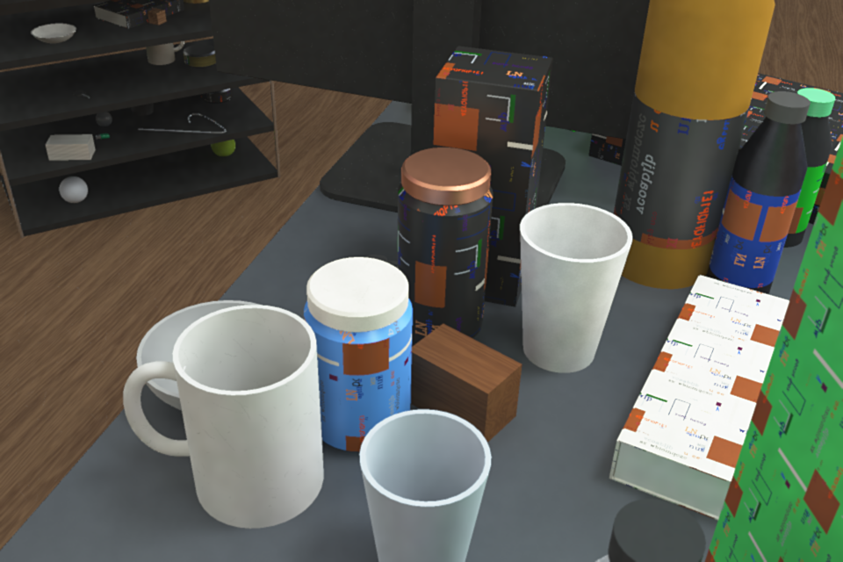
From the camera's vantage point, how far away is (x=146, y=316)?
190.9 cm

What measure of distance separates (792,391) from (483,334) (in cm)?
34.8

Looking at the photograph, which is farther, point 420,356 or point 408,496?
point 420,356

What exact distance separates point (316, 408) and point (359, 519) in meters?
0.077

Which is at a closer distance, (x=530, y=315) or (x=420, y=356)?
(x=420, y=356)

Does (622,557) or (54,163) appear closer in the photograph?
(622,557)

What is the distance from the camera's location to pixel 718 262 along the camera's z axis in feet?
2.420

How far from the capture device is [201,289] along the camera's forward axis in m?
1.995

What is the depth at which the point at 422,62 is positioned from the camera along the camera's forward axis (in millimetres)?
811

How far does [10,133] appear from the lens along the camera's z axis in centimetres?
226.0

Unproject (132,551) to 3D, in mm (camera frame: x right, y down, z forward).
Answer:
(-169, 159, 522)

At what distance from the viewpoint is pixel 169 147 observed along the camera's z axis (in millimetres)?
2224

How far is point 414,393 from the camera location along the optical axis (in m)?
0.622

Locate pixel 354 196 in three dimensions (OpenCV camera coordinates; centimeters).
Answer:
(-6.4, -8.1, 85.1)

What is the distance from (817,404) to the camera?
348 mm

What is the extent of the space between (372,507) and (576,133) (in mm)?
634

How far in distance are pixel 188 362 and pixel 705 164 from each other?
16.30 inches
